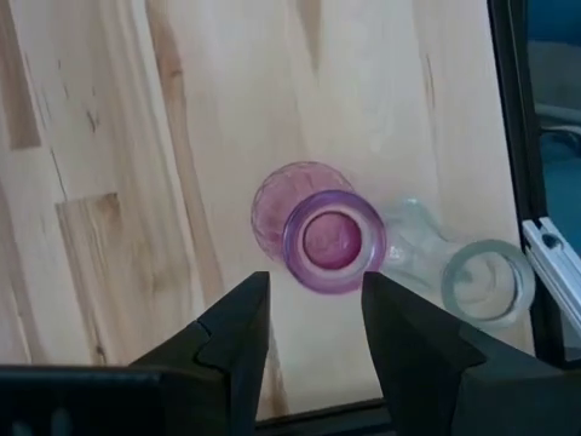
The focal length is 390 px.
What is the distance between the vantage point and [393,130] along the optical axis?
0.27 m

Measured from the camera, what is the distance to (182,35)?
26.3cm

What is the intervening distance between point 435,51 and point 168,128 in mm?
191

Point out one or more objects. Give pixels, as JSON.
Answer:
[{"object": "pink vase", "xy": [320, 228]}, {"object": "clear vase", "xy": [465, 263]}]

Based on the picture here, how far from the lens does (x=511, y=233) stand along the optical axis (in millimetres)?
282

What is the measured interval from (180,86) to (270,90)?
0.06 meters

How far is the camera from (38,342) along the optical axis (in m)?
0.27

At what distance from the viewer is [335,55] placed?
269 millimetres

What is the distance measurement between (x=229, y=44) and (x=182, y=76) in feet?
0.13

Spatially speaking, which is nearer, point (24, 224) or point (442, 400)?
point (442, 400)

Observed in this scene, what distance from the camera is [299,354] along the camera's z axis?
28.0 cm

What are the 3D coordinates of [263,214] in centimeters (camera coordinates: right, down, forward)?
(-1.9, -0.2, 27.2)

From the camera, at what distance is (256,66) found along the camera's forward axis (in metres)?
0.27

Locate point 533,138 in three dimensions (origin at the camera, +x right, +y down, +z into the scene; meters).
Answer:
(0.171, -0.056, 0.277)

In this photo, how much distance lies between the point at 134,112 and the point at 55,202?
0.08 m

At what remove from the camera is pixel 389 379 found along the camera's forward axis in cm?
8.7

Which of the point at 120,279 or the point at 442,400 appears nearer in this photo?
the point at 442,400
